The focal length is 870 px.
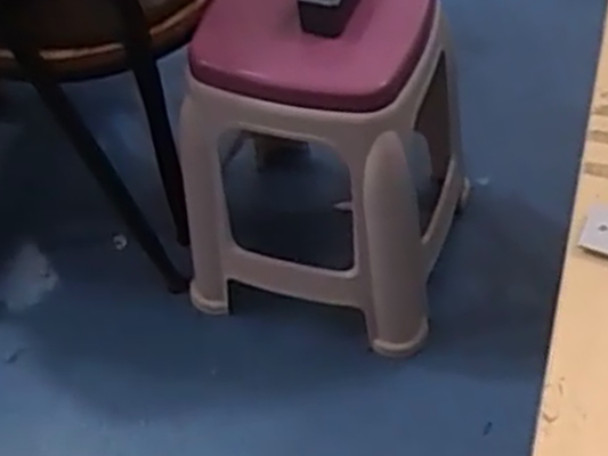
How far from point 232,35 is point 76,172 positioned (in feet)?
2.17

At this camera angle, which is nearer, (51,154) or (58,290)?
(58,290)

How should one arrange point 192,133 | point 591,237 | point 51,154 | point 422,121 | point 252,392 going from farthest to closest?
1. point 51,154
2. point 422,121
3. point 252,392
4. point 192,133
5. point 591,237

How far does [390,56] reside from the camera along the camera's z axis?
1.03m

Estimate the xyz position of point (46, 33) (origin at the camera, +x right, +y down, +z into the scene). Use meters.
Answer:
(-0.337, -0.255, 1.180)

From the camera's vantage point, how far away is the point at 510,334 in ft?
4.36

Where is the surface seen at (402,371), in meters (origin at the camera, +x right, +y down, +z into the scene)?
(0.149, 0.218, 1.304)

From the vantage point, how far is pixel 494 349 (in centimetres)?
130.7

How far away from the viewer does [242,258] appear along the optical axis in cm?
128.7

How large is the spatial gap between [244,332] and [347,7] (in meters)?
0.55

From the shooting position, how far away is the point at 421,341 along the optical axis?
1323 mm

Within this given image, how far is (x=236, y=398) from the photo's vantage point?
52.08 inches

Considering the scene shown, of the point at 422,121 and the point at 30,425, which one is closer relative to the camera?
the point at 30,425

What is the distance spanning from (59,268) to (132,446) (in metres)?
0.40

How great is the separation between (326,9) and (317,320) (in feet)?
1.62

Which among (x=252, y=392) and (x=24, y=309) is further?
(x=24, y=309)

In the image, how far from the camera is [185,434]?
1300mm

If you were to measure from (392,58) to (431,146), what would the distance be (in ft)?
1.66

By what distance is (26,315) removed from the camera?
4.904 ft

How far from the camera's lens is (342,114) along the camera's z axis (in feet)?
3.46

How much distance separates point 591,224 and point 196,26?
2.870 feet

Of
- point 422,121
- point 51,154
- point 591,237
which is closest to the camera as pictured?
point 591,237

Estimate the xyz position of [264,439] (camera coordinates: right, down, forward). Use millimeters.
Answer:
(-58, 310, 1274)
